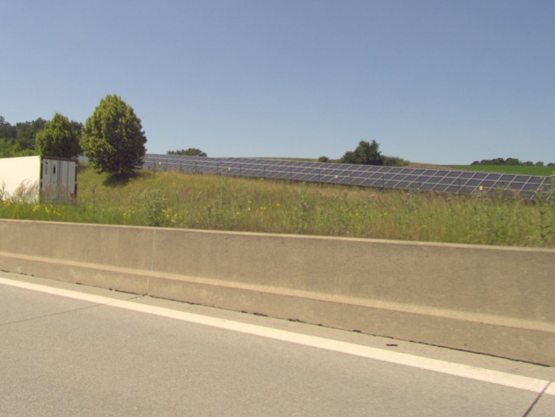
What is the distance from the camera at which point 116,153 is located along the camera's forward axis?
49.9 metres

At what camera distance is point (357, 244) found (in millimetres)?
6101

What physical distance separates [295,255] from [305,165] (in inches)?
2162

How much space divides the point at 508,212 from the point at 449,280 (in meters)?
1.74

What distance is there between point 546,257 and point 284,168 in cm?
5597

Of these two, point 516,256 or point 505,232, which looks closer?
point 516,256

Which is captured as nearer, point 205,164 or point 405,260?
point 405,260

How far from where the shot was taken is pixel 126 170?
5077cm

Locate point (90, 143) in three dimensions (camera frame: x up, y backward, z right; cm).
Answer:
(580, -5045, -1733)

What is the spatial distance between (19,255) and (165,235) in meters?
3.64

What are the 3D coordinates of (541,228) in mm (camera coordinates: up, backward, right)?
(-187, -6321, 2701)

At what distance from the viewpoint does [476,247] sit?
5516 millimetres

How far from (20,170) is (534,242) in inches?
1278

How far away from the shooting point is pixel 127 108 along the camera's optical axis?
5167cm

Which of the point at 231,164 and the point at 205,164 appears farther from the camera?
the point at 205,164

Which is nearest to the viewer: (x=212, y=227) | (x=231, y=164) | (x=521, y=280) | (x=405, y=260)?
(x=521, y=280)

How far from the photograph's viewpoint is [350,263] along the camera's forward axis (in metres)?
6.15

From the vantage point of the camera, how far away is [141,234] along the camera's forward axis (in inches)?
313

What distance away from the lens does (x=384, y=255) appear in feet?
19.6

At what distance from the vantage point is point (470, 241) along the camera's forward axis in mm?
5664

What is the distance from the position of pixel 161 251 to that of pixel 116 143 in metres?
44.8

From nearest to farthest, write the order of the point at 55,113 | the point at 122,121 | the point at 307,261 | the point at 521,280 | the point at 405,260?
the point at 521,280
the point at 405,260
the point at 307,261
the point at 122,121
the point at 55,113

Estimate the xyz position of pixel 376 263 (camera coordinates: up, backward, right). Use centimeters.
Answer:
(-53, -601, 99)
